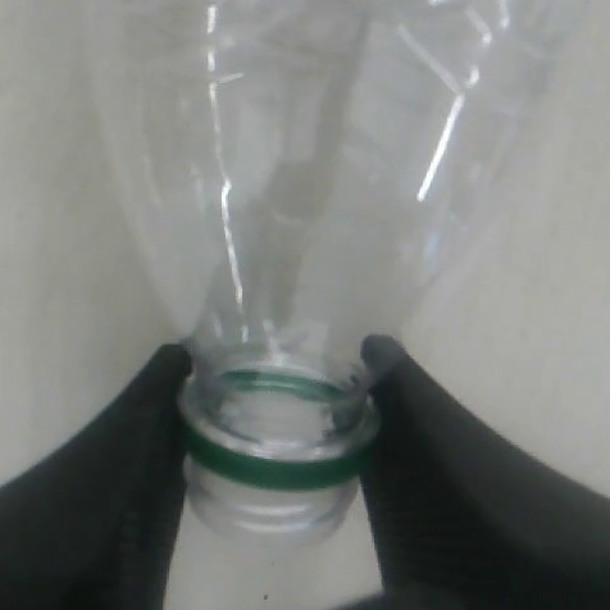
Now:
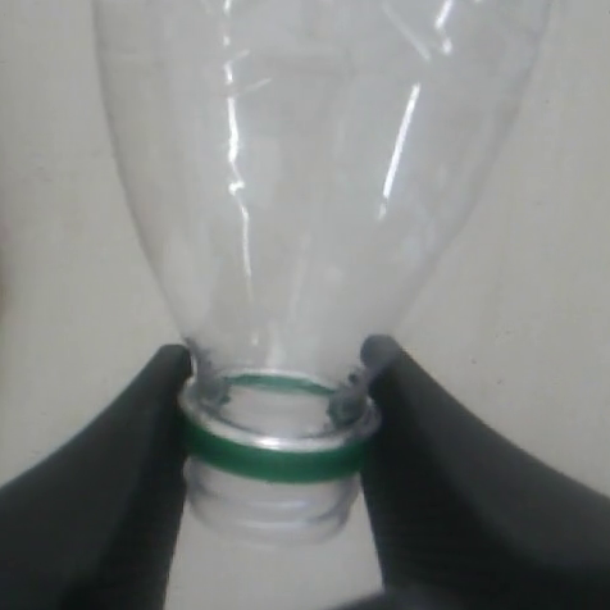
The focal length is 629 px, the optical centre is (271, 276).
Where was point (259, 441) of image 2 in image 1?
moved
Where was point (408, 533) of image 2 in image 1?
on the gripper
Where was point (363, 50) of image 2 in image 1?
out of view
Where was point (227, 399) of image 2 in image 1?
moved
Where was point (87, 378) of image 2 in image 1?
out of view
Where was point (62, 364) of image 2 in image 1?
out of view
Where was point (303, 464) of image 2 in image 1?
moved
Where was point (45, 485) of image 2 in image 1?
on the gripper
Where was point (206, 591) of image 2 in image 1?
out of view
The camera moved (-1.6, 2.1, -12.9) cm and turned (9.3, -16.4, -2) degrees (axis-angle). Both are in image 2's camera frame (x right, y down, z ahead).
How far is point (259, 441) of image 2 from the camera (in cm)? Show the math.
In image 1: it moved, so can't triangulate
Depth by eye: about 10.2 cm
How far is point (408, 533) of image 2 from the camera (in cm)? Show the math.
In image 1: it moves with the camera, so can't triangulate
Depth by eye: about 9.3 cm
